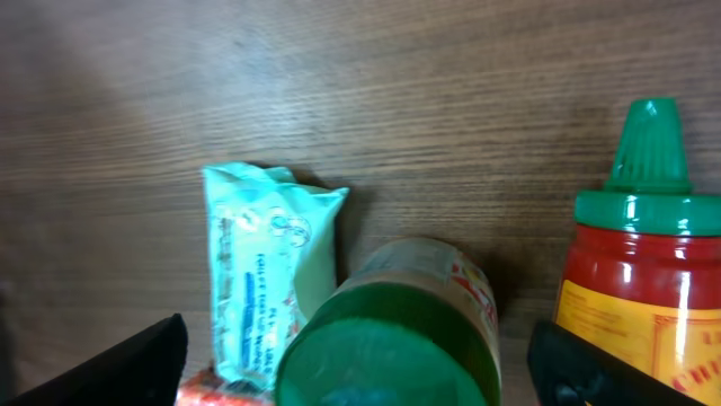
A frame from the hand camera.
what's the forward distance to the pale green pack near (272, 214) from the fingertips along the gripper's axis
Around 8 centimetres forward.
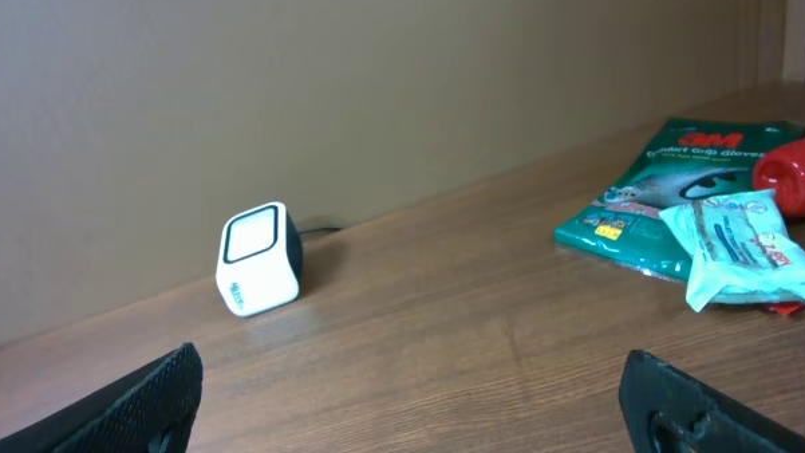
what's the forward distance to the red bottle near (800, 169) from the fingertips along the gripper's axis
Around 24 centimetres forward.
